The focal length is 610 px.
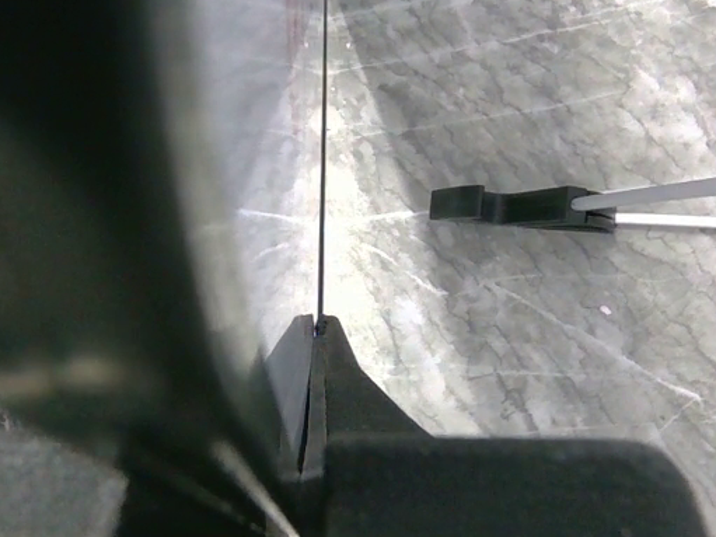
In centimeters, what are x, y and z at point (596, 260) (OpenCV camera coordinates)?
(9.9, -0.4, 25.9)

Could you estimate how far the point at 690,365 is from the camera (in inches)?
9.66

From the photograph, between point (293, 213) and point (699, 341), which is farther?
point (699, 341)

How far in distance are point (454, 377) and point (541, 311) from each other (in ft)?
0.157

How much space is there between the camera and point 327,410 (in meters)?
0.083

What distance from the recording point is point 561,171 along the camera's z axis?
26.5cm

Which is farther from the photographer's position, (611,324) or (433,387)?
(433,387)

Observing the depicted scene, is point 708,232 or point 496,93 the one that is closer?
point 708,232

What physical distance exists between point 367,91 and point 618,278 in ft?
0.469

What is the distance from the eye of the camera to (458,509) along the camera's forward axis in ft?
0.108

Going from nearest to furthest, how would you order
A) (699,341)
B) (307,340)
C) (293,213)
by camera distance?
(307,340)
(293,213)
(699,341)

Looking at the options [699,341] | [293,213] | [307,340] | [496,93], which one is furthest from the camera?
[496,93]

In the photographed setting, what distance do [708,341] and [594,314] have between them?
4.2cm

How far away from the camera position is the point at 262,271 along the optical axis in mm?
216

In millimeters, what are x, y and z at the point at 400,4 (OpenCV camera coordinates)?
(20, -129, 293)

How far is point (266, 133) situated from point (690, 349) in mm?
184

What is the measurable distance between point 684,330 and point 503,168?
98 mm

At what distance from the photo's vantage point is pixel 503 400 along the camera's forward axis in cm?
26.9

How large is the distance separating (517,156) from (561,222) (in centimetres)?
5.0

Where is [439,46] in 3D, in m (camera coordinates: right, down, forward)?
(0.038, -0.105, 0.286)

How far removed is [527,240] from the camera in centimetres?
26.8

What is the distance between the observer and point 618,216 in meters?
0.255

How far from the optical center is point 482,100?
0.277m
